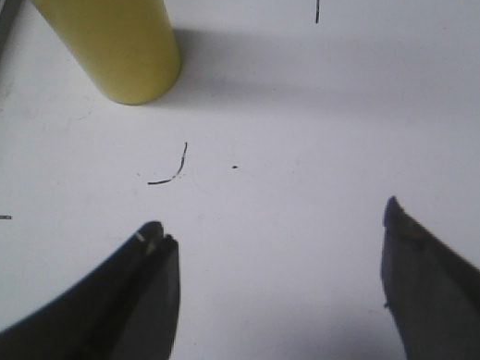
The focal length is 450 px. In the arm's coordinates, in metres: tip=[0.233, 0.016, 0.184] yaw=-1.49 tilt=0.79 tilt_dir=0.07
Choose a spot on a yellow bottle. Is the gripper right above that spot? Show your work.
Yellow bottle: at (97, 9)
Spot straight below the gripper: (280, 300)
Gap right in the picture ≈ -0.084 m
Gap up in the picture ≈ 0.125 m
Picture right, in the arm's axes = (cos(yaw), sin(yaw)) = (cos(-1.49), sin(-1.49)) = (0.081, -0.997)
Picture up, in the arm's axes = (-sin(yaw), cos(yaw)) = (0.997, 0.081)
Move = gap right · picture right + gap up · picture up = -0.084 · (0.081, -0.997) + 0.125 · (0.997, 0.081) = (0.118, 0.094) m
New position = tip + move = (0.233, 0.016) + (0.118, 0.094) = (0.351, 0.110) m
Distance to move = √(0.118² + 0.094²) = 0.151 m
Lined up (within 0.02 m)? 0.151 ≥ 0.02, so no
